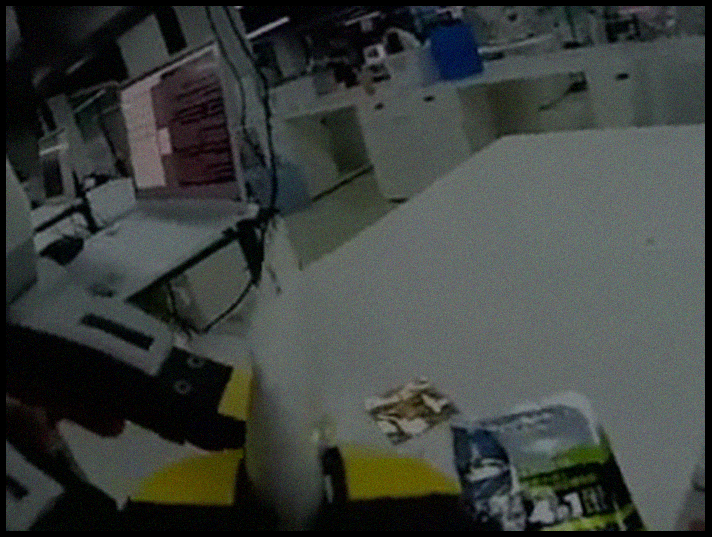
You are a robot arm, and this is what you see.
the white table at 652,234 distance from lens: 0.55 m
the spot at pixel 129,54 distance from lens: 4.37 m
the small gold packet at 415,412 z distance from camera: 0.41 m
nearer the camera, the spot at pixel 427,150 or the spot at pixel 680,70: the spot at pixel 680,70
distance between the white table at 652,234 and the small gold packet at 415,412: 0.39 m
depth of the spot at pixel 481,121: 2.78 m
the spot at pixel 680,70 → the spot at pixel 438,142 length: 1.89 m
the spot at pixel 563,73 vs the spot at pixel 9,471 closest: the spot at pixel 9,471
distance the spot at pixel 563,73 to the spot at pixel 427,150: 0.99 m
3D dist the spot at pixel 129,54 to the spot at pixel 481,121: 3.73 m
